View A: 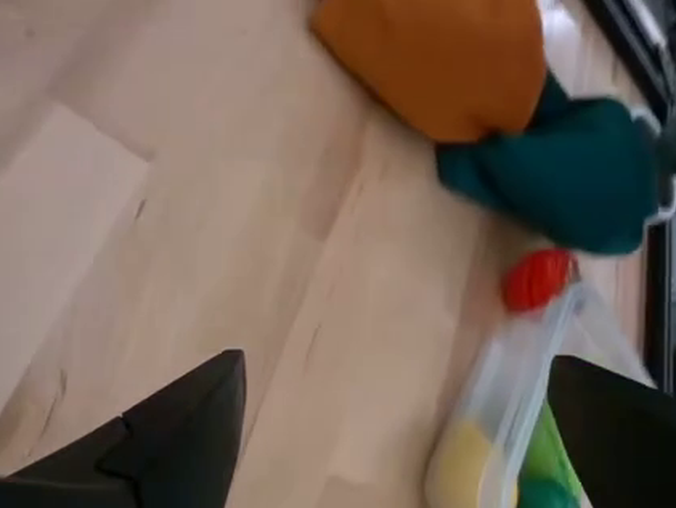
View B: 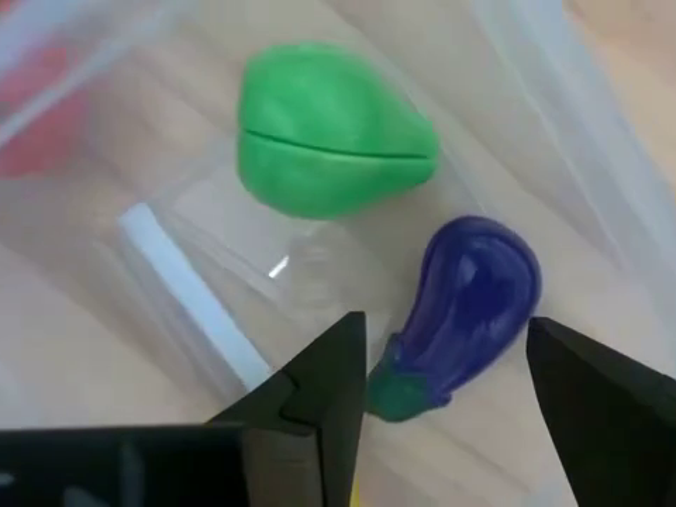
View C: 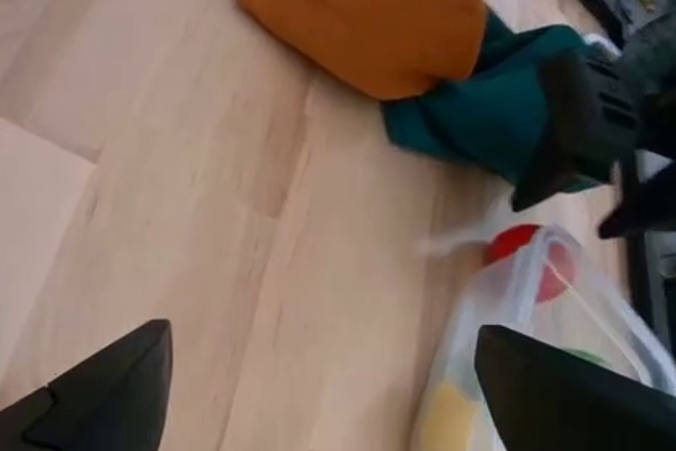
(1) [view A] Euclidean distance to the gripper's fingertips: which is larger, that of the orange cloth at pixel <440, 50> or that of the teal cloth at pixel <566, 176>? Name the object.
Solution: The teal cloth.
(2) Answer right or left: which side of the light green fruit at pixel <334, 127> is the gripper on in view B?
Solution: Right.
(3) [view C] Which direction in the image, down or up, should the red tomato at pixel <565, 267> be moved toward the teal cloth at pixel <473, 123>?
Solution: Up.
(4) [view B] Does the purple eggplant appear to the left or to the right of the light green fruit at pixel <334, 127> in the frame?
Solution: Right.
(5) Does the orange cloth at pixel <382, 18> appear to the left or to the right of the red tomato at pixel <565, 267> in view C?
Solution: Left.
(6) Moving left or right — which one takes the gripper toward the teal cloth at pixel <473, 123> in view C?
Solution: Right.
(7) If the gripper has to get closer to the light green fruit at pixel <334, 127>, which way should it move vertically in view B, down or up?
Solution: Up.
